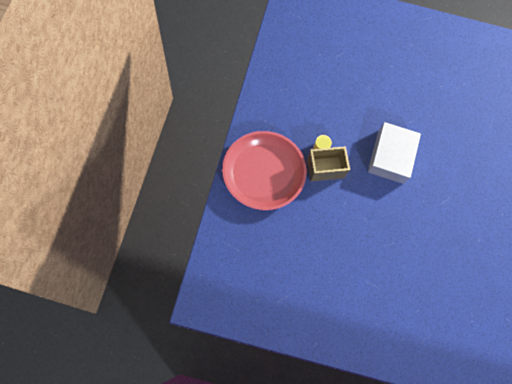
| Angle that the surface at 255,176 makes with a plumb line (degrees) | 90 |
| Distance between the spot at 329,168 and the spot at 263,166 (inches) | 5.0 |
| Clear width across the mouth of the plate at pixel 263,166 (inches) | 5.8 |
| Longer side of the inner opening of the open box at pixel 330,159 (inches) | 2.4 |
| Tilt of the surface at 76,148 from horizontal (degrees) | 90 |
